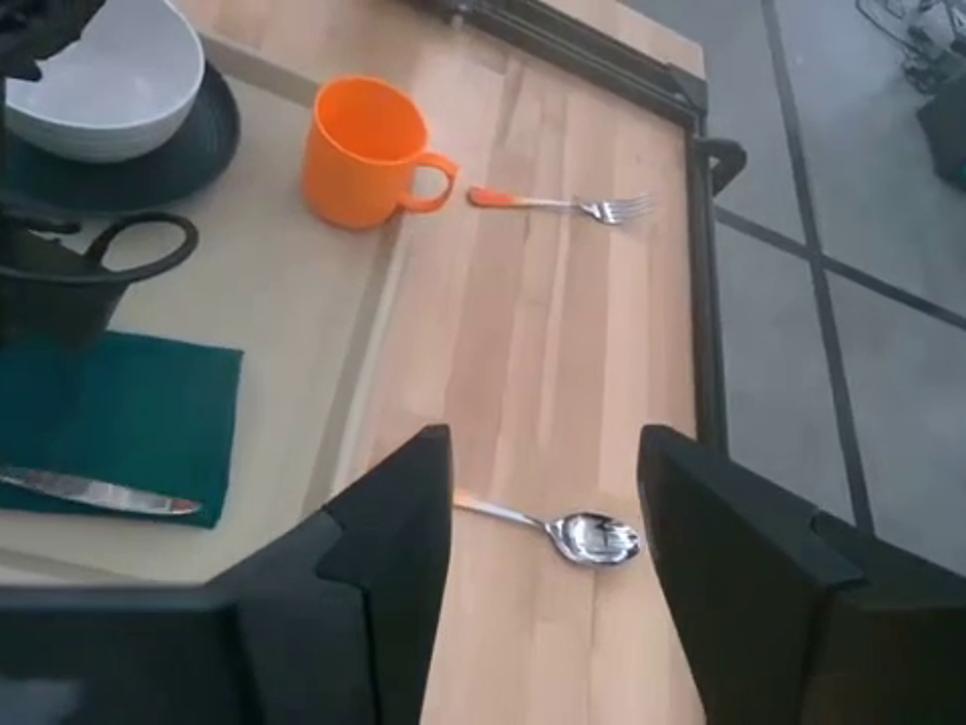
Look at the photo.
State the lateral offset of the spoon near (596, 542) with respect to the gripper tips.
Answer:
About 7.8 cm to the right.
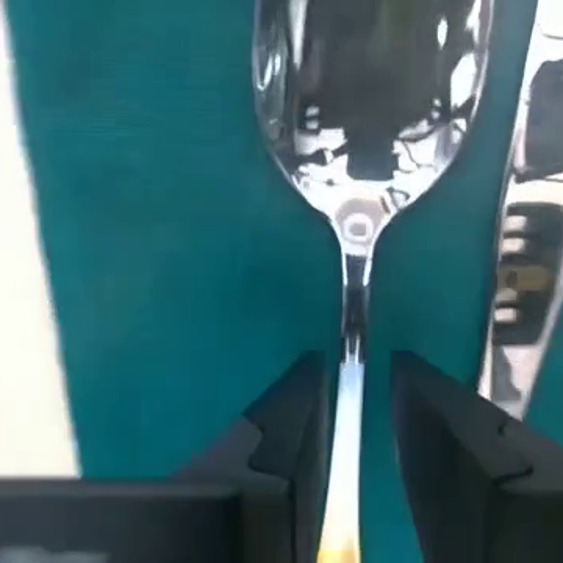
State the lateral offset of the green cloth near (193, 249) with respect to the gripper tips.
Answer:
About 3.6 cm to the left.
